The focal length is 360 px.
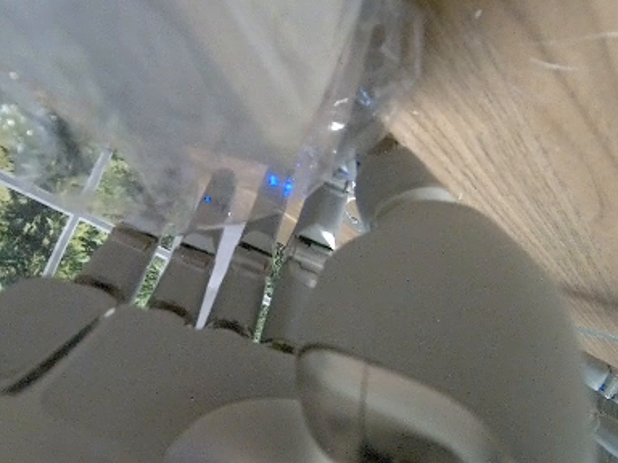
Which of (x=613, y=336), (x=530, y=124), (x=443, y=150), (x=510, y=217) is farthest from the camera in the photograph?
(x=613, y=336)

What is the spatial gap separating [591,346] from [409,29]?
37.6 centimetres

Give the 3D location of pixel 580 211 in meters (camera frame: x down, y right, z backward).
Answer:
(-0.007, 0.107, -0.154)

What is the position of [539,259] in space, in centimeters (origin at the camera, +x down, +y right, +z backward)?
(1.5, 12.9, -21.4)

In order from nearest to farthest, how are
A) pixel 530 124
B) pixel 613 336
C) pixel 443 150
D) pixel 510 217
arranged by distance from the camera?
1. pixel 530 124
2. pixel 443 150
3. pixel 510 217
4. pixel 613 336

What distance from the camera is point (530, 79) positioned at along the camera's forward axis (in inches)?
4.10

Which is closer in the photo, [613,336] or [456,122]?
[456,122]

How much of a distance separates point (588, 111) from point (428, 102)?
0.140ft

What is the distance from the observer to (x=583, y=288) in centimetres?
23.0

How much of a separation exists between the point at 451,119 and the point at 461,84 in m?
0.018

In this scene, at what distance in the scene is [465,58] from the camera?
105 mm

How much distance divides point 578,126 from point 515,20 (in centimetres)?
4.2

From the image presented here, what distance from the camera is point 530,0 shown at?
0.278ft

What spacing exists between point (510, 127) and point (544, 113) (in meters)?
0.012

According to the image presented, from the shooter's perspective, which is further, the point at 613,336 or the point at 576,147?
the point at 613,336

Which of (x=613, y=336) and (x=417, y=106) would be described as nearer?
(x=417, y=106)

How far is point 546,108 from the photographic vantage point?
0.111 m

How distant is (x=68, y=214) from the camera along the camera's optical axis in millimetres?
384

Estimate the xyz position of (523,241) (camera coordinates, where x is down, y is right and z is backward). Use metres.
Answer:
(0.005, 0.112, -0.201)

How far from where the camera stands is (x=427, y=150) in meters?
0.156

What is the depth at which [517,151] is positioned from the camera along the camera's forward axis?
0.441ft

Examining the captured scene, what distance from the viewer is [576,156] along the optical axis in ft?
0.408

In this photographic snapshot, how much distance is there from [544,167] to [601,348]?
29.6 cm
